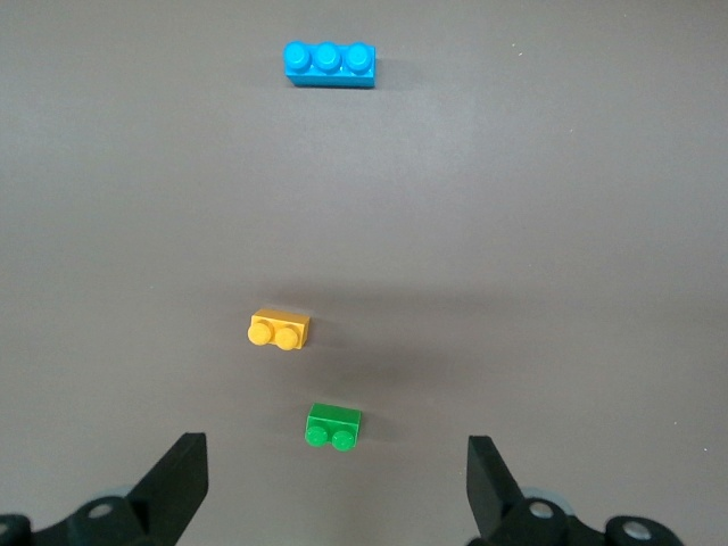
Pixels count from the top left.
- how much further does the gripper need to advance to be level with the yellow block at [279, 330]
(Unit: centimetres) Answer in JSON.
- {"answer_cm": 34.0}
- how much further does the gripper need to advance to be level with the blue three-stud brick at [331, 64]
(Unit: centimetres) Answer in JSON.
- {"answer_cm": 30.8}
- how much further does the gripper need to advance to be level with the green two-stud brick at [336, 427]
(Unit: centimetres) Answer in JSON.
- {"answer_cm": 35.1}
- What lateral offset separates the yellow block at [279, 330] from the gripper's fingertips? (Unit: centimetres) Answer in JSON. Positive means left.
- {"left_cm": 9.2}
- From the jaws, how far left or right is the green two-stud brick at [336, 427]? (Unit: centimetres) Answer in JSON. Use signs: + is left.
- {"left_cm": 2.8}
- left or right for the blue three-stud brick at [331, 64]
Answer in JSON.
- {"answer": "left"}
